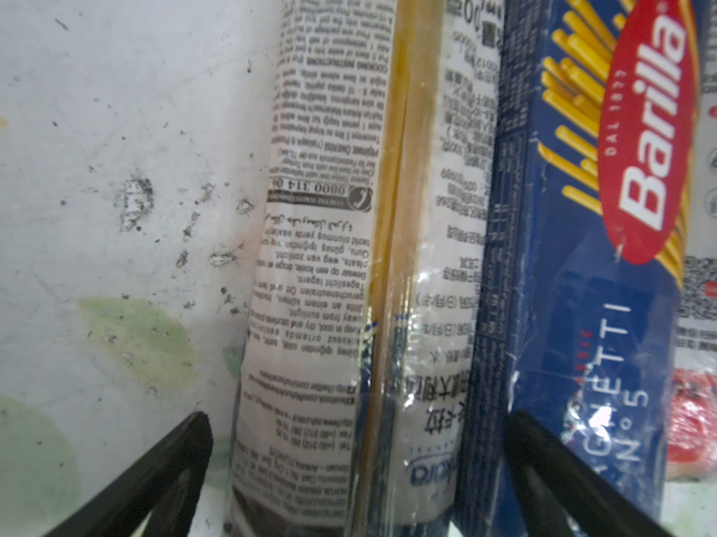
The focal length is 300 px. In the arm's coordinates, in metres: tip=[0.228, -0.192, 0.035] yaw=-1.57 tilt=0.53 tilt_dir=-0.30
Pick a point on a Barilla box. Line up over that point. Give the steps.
Barilla box: pixel (598, 92)
Spot straight below the gripper: (356, 433)
Gap right in the picture ≈ 0.074 m
Gap up in the picture ≈ 0.099 m
Picture right, in the arm's axes = (cos(yaw), sin(yaw)) = (cos(-1.57), sin(-1.57)) = (0.001, -1.000)
Picture up, in the arm's axes = (-sin(yaw), cos(yaw)) = (1.000, 0.001)
Move = gap right × picture right + gap up × picture up = 0.074 × (0.001, -1.000) + 0.099 × (1.000, 0.001) = (0.099, -0.074) m
Goal = tip + move = (0.228, -0.192) + (0.099, -0.074) = (0.327, -0.266) m
Length of the move = √(0.099² + (-0.074)²) = 0.124 m
Lined up already (within 0.02 m)? 0.124 ≥ 0.02, so no
